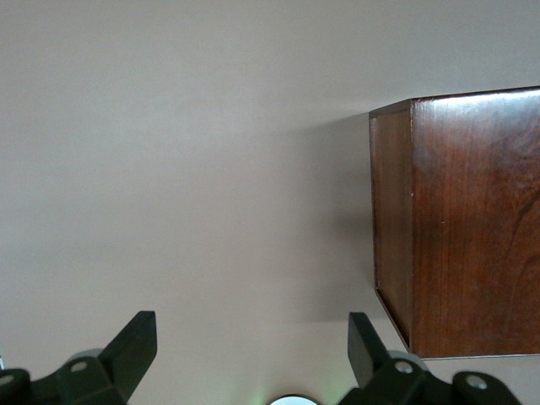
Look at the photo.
From the viewpoint of this photo, the point at (89, 18) is 0.58 m away.
The segment joining the point at (505, 373) and the point at (89, 18) has a length of 1.06 m.
The camera sees the point at (413, 241) at a depth of 0.41 m.
